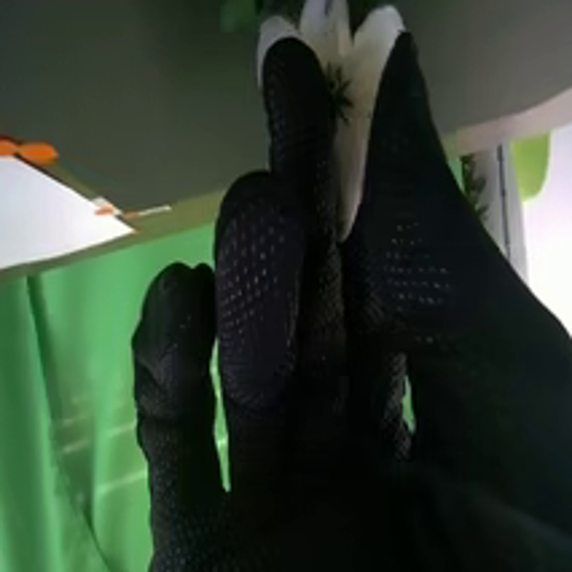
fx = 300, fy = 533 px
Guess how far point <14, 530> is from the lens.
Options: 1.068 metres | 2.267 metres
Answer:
1.068 metres
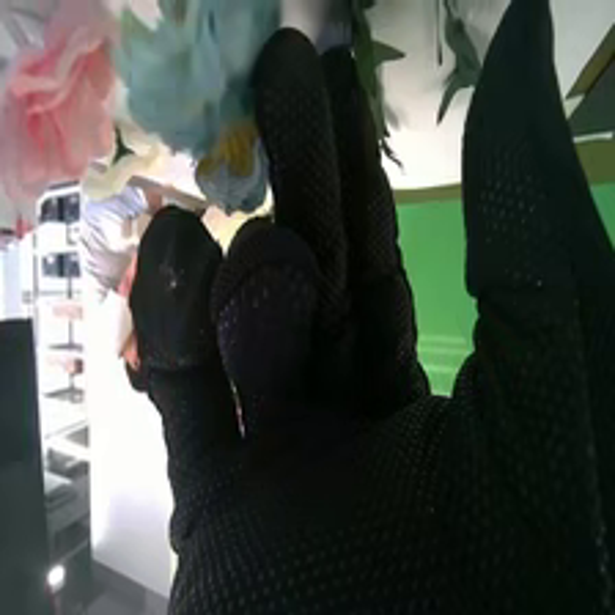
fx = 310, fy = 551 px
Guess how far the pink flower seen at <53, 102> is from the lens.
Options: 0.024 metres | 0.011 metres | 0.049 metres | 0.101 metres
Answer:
0.101 metres
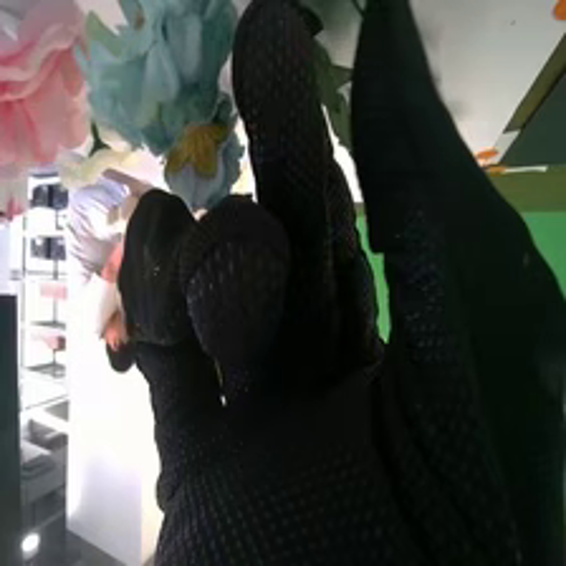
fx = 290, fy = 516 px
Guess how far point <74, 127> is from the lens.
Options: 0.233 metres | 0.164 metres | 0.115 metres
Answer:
0.115 metres
